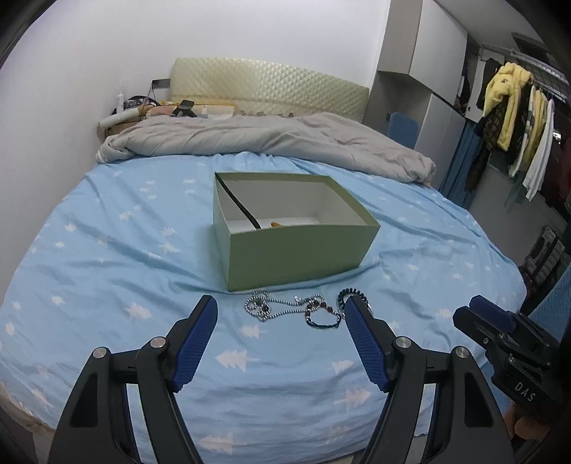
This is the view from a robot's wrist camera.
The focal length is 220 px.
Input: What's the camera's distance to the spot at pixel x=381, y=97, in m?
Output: Maybe 1.677 meters.
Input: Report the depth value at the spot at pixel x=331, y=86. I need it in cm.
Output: About 156.9 centimeters from the camera.
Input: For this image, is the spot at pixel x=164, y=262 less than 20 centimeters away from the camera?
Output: no
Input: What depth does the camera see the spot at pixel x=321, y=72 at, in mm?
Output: 1489 millimeters, roughly.
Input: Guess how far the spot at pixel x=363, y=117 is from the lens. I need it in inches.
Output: Its depth is about 70.9 inches.
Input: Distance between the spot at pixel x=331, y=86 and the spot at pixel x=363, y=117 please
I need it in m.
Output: The distance is about 0.454 meters.
